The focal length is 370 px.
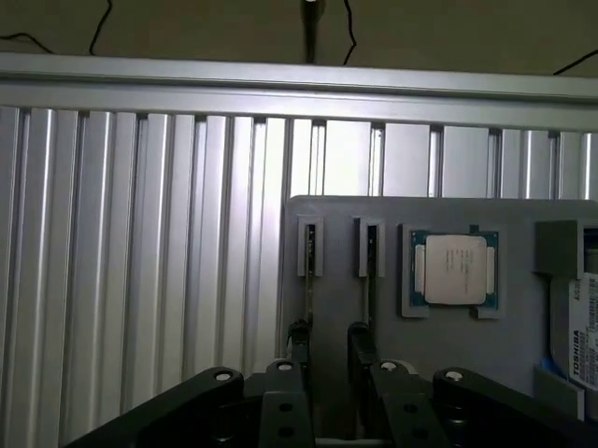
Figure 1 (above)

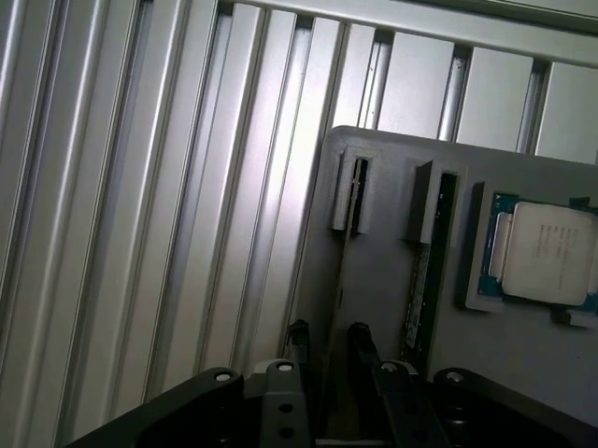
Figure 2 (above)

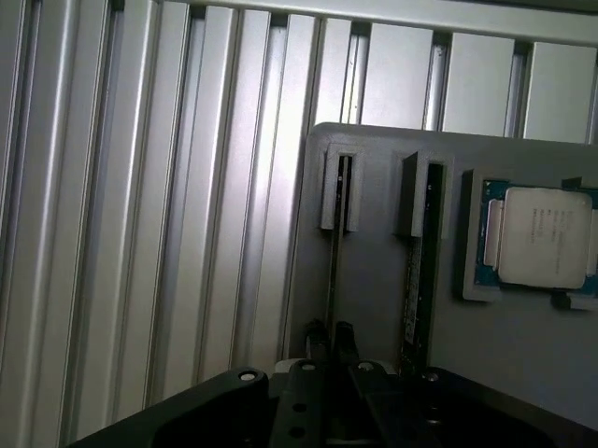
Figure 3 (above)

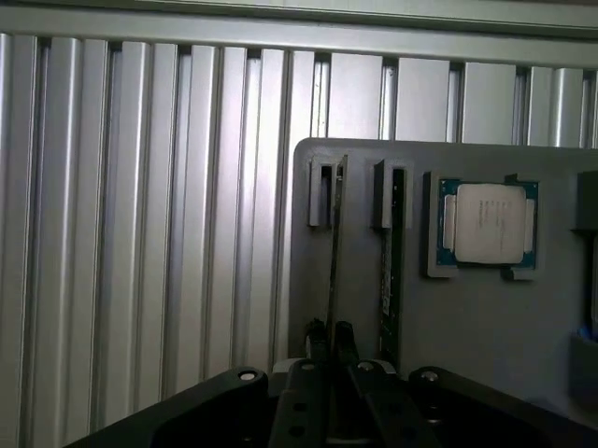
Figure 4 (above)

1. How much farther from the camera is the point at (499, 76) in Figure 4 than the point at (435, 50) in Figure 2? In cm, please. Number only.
2.9
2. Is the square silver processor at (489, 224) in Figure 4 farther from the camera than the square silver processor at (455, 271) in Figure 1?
No.
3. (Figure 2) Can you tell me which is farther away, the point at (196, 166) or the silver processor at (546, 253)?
point at (196, 166)
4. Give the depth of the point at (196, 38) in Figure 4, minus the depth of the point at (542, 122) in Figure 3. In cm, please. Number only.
3.2
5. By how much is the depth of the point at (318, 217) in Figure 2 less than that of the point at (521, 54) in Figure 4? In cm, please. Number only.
3.5
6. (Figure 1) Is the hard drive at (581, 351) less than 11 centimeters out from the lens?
No.
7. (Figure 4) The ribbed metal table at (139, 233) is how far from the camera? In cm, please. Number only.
20.9
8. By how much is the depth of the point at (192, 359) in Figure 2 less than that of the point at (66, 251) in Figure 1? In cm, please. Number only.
6.3
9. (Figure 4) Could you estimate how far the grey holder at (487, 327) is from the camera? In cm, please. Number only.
20.1
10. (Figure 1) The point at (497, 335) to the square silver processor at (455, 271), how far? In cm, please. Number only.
5.5
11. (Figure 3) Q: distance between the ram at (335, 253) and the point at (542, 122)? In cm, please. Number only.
12.0
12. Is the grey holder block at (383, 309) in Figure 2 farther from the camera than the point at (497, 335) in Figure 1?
No.
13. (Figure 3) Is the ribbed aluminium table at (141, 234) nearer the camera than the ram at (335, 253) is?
No.
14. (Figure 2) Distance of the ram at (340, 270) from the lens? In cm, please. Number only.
16.2
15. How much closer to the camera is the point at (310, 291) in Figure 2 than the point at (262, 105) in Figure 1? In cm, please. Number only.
7.4
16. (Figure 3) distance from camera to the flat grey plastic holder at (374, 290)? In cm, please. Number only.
16.8
